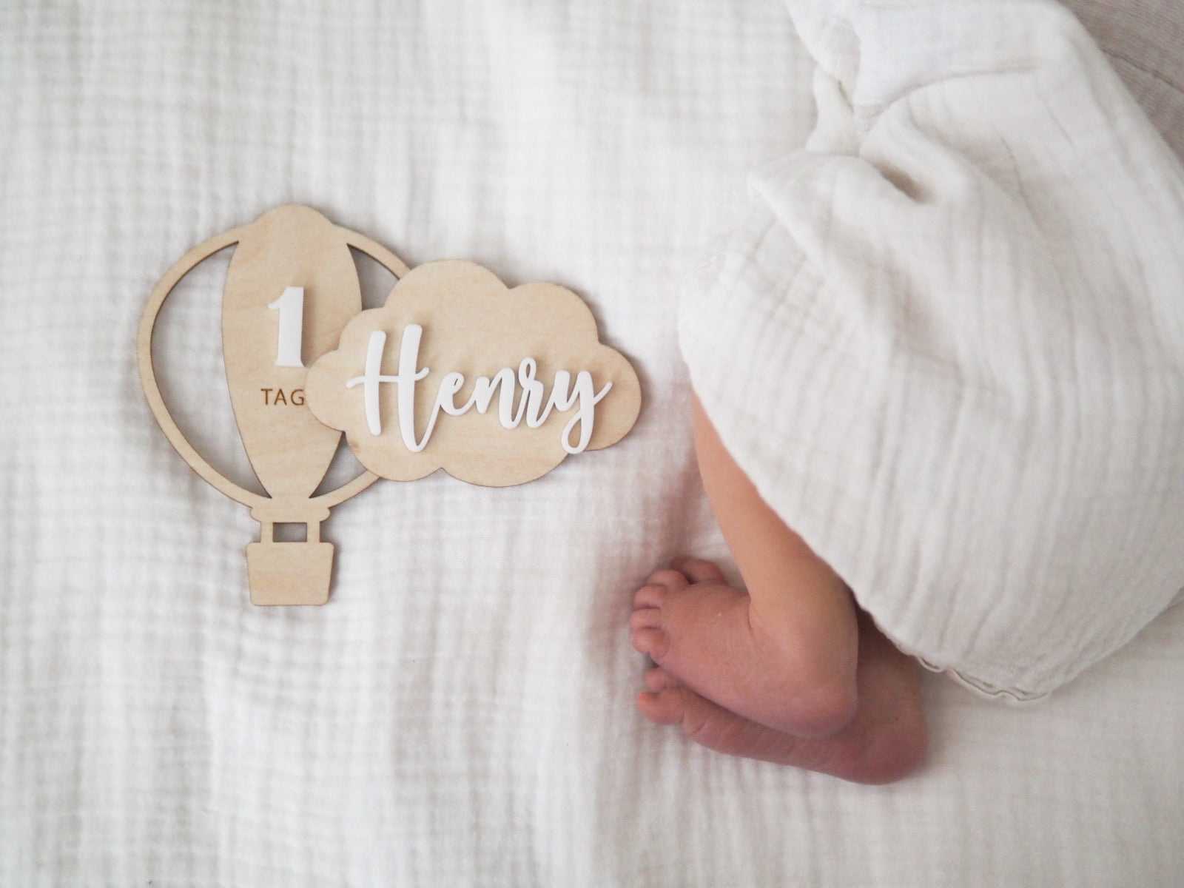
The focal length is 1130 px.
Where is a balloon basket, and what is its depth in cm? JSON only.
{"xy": [289, 572], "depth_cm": 31.6}
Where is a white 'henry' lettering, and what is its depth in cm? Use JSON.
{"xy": [479, 394], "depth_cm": 31.9}
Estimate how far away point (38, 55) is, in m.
0.320
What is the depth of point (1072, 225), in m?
0.284
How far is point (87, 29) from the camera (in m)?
0.323
